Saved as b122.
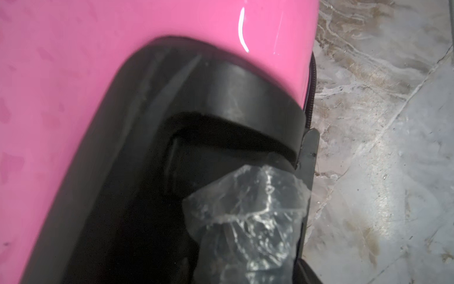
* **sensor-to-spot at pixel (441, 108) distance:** 0.213 meters.
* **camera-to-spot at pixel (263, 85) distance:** 0.070 meters.
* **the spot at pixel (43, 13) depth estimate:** 0.076 meters.
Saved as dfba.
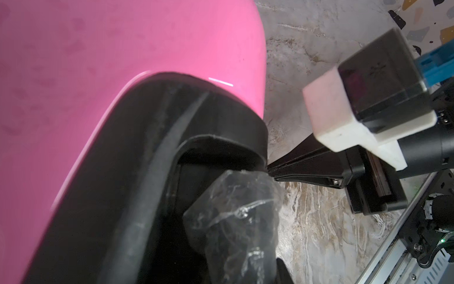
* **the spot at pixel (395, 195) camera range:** 0.128 meters.
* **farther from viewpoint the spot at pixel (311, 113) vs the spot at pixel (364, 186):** The spot at pixel (364, 186).
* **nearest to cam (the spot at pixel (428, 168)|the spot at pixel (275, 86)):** The spot at pixel (428, 168).
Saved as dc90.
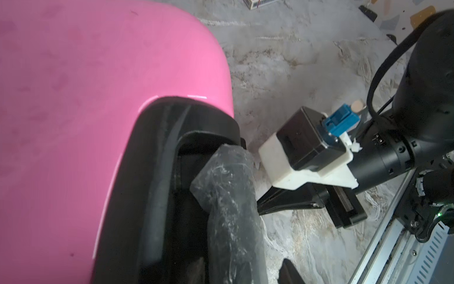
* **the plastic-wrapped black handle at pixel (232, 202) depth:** 0.095 meters.
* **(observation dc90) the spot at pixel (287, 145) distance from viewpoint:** 0.125 meters.
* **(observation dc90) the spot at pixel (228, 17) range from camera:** 0.447 meters.
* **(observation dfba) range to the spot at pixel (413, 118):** 0.087 meters.
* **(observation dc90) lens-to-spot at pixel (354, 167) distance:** 0.174 meters.
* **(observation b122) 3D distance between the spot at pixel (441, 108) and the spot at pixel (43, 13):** 0.342 meters.
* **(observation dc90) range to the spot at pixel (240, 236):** 0.087 meters.
